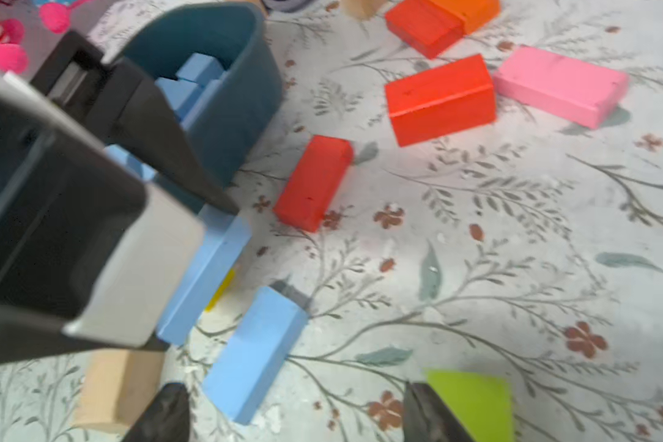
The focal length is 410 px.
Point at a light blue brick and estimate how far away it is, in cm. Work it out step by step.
Pixel: (246, 369)
Edges: (228, 340), (278, 370)
Span in the image = √((278 − 228)² + (370 − 340)²) = 58 px
Actual span ≈ 3.1 cm
Depth = focal length × actual span ÷ span in the image = 410 × 3.1 ÷ 58 = 21.9 cm
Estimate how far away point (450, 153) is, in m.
0.250
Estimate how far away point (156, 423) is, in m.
0.078
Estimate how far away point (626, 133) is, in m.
0.213
